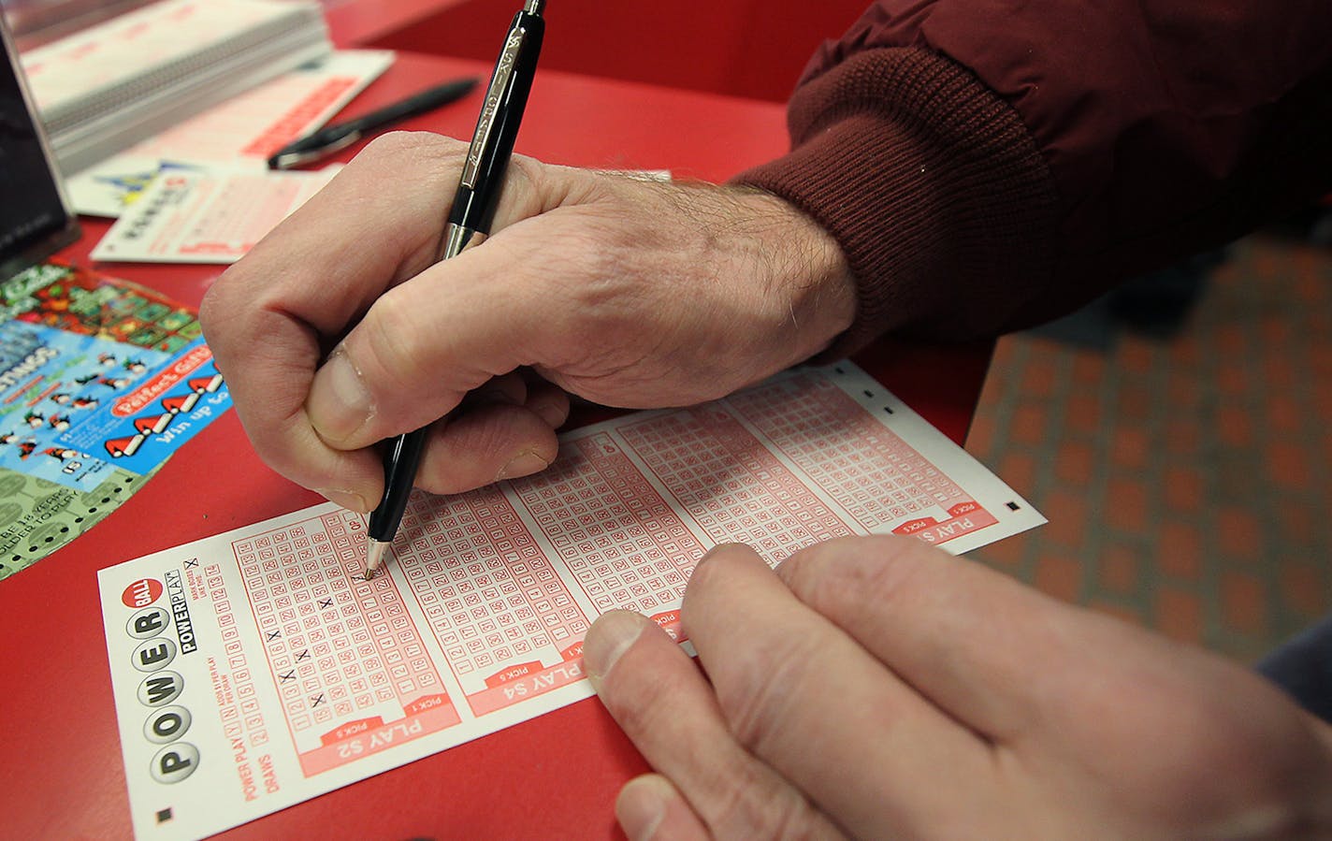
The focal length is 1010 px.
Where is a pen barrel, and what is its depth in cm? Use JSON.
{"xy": [497, 123], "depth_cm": 20.8}
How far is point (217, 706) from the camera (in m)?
0.178
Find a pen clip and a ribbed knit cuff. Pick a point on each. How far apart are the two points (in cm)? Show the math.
Pen clip: at (493, 104), depth ~ 20.9 cm
Ribbed knit cuff: at (918, 195), depth ~ 24.4 cm
Gap across the image ~ 9.7 cm
Depth gap = 24.4 - 20.9 = 3.5 cm
Distance = sqrt(gap across the image**2 + depth gap**2) = sqrt(9.7**2 + 3.5**2) = 10.3 cm
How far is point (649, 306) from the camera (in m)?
0.205
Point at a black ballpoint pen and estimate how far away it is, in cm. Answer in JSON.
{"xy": [367, 124], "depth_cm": 37.6}
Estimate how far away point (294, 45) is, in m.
0.433
